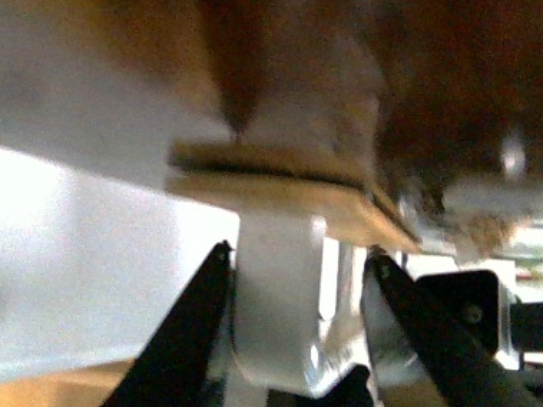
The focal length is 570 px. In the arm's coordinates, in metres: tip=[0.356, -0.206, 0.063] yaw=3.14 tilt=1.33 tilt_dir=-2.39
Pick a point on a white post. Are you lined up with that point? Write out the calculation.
White post: pixel (281, 294)
Spot straight below the gripper: (286, 250)
Offset right in the image ~ -0.017 m
Offset up in the image ~ -0.007 m
Image right, in the arm's axes = (cos(yaw), sin(yaw)) = (cos(3.14), sin(3.14)) = (-1.000, 0.002)
Image up, in the arm's axes = (-sin(yaw), cos(yaw)) = (-0.002, -1.000)
Move = offset right * image right + offset up * image up = -0.017 * (-1.000, 0.002) + (-0.007) * (-0.002, -1.000) = (0.017, 0.007) m
Target = tip + move = (0.356, -0.206) + (0.017, 0.007) = (0.373, -0.199) m
Length of the move = sqrt(0.017**2 + 0.007**2) = 0.018 m
Lined up (within 0.02 m)? 0.018 < 0.02, so yes
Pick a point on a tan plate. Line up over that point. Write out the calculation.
Tan plate: pixel (281, 185)
Spot straight below the gripper: (286, 250)
Offset right in the image ~ -0.020 m
Offset up in the image ~ 0.009 m
Image right, in the arm's axes = (cos(yaw), sin(yaw)) = (cos(3.14), sin(3.14)) = (-1.000, 0.002)
Image up, in the arm's axes = (-sin(yaw), cos(yaw)) = (-0.002, -1.000)
Move = offset right * image right + offset up * image up = -0.020 * (-1.000, 0.002) + 0.009 * (-0.002, -1.000) = (0.020, -0.009) m
Target = tip + move = (0.356, -0.206) + (0.020, -0.009) = (0.376, -0.215) m
Length of the move = sqrt(0.020**2 + (-0.009)**2) = 0.022 m
Already lined up (within 0.02 m)? 0.022 >= 0.02, so no
